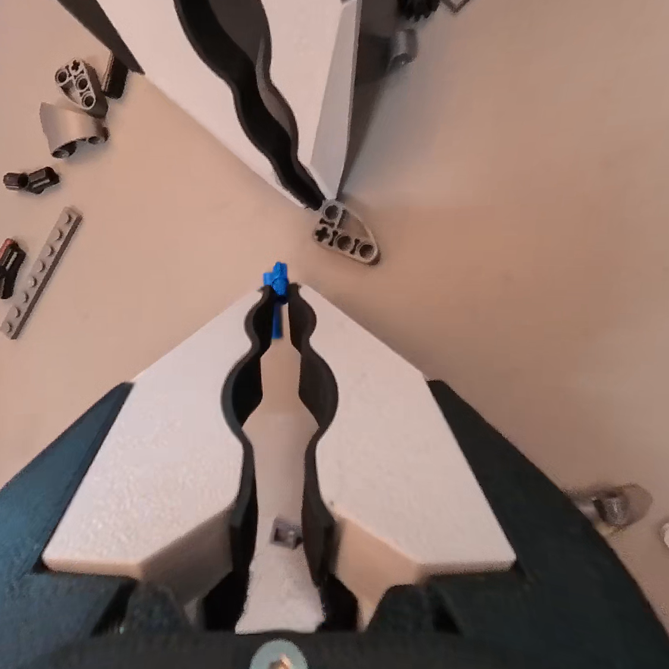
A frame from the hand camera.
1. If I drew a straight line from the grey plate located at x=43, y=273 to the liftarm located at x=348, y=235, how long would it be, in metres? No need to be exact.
0.13 m
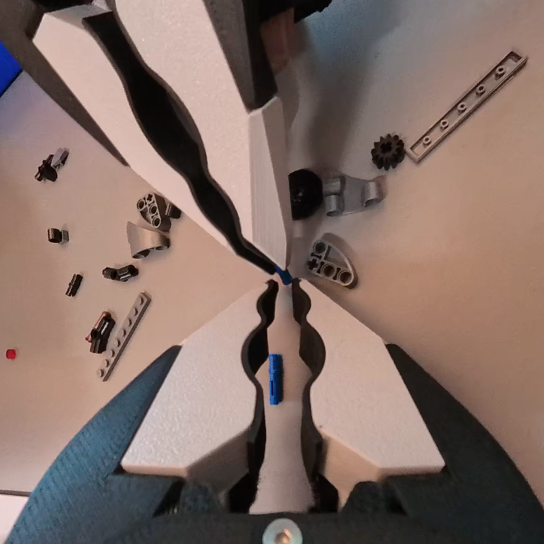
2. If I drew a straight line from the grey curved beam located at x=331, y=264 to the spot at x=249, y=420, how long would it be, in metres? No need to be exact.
0.09 m
